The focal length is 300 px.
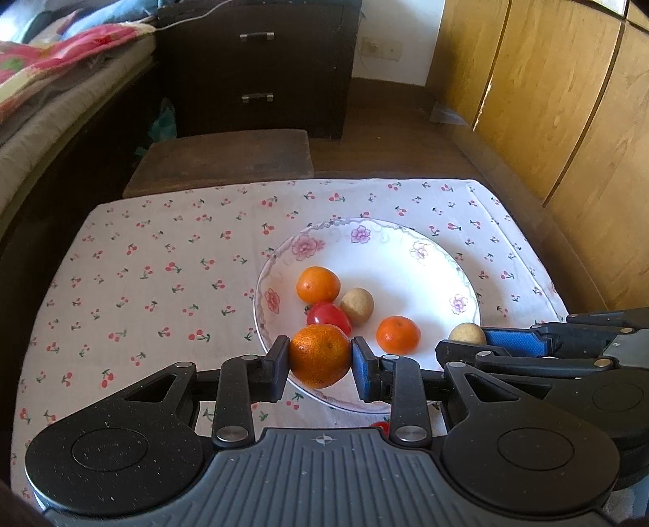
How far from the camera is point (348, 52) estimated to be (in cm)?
71.6

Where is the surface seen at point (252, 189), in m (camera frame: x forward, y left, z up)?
(0.368, 0.090, 0.107)

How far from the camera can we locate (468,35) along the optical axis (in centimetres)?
76.4

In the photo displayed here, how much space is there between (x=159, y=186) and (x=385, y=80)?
1194 mm

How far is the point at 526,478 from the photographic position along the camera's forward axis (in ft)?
0.13

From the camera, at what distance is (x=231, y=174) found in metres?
0.39

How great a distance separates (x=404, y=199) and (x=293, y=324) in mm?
231

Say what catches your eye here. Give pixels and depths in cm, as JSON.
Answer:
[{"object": "white floral-rimmed ceramic plate", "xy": [406, 243], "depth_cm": 29.3}, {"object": "round orange tangerine", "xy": [321, 356], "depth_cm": 13.9}]

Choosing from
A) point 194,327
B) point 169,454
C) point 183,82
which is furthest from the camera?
point 183,82

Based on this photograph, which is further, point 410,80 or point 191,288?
point 410,80

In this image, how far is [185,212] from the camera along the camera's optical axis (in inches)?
13.43

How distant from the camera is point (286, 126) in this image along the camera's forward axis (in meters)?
0.90

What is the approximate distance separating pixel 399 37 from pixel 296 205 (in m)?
1.18

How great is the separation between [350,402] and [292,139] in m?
0.41

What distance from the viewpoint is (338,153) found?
90.6 centimetres

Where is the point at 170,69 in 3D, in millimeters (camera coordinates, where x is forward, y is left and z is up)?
(648, 445, 596)

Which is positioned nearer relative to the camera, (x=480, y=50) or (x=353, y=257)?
(x=353, y=257)

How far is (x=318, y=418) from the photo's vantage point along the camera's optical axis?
20.9cm
